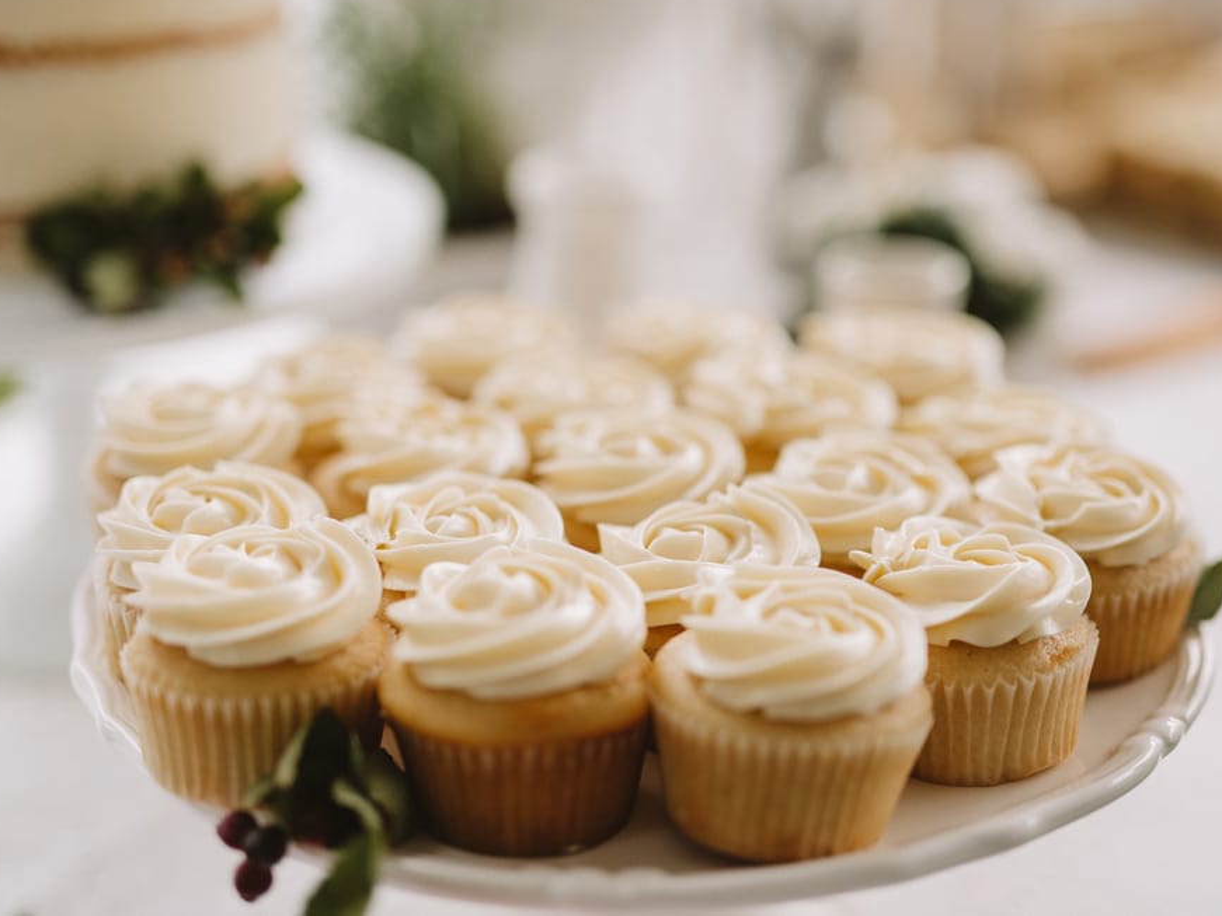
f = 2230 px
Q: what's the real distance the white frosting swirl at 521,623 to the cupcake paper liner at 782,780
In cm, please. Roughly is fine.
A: 7 centimeters
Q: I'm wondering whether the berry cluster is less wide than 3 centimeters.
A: yes
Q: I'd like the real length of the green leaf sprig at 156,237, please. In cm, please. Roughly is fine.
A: 9 centimeters
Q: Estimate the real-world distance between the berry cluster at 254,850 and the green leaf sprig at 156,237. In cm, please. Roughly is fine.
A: 31 centimeters
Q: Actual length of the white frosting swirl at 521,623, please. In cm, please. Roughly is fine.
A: 6 centimeters
